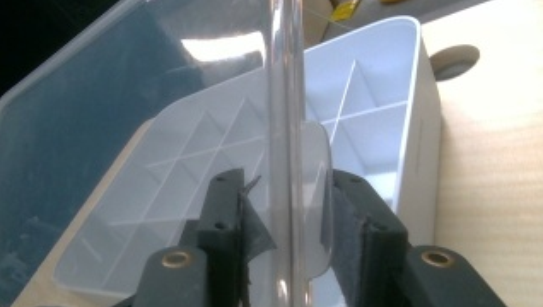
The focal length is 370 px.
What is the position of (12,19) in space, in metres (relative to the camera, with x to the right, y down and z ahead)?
(-0.974, -0.505, 1.362)

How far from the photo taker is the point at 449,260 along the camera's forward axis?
0.070m

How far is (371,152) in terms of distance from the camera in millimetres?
296

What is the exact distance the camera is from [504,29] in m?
0.339

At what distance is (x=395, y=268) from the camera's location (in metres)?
0.073

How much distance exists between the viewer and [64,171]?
23.4cm

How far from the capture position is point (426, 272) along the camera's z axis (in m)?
0.066

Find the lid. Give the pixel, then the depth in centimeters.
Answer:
[101, 123], 22.4 centimeters

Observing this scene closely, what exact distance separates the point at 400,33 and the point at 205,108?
7.42 inches

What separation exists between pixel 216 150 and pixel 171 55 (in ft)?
0.227

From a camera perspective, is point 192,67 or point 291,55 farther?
point 192,67

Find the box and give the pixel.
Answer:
(374,113)

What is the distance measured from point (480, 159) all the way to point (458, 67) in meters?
0.125

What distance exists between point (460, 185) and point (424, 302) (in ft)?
0.732

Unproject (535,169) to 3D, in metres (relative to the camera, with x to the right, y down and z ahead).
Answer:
(0.163, 0.010, 0.238)

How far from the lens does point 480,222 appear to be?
233 millimetres

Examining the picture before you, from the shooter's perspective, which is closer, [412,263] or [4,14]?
[412,263]

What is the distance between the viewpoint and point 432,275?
0.213 feet
